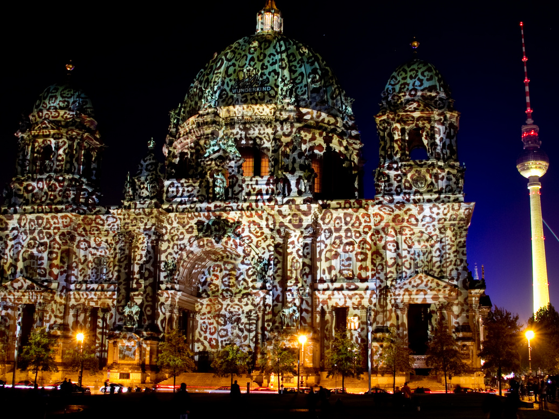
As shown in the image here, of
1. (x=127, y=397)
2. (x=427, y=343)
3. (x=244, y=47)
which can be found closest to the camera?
(x=127, y=397)

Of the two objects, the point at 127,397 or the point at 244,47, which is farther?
the point at 244,47

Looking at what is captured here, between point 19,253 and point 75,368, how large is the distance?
9.73 m

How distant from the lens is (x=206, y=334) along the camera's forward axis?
57.5 meters

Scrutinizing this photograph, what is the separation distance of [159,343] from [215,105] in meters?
19.4

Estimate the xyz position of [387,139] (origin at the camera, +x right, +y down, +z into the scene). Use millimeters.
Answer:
(7696, -4956, 54861)

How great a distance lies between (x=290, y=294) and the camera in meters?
51.6

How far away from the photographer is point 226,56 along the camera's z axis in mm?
63849

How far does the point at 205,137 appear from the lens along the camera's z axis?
201 ft

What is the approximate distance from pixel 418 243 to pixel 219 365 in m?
15.7

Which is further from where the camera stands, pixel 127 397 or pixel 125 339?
pixel 125 339

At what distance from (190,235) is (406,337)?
16.7 meters

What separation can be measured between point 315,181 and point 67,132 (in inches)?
758

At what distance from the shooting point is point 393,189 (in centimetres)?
5306

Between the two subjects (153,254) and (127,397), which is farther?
(153,254)

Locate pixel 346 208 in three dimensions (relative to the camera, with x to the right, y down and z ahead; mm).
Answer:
(4659, -58, 53579)

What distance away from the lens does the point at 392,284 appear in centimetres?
5137

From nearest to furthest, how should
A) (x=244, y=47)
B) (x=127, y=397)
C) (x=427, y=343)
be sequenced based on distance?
(x=127, y=397), (x=427, y=343), (x=244, y=47)

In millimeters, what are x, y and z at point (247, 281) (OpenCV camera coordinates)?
(-2317, 5167, 56093)

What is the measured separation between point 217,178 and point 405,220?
13528mm

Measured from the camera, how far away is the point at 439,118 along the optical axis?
53.9 metres

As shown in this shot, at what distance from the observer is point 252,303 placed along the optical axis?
5623cm

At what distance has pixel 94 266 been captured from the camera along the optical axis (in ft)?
191
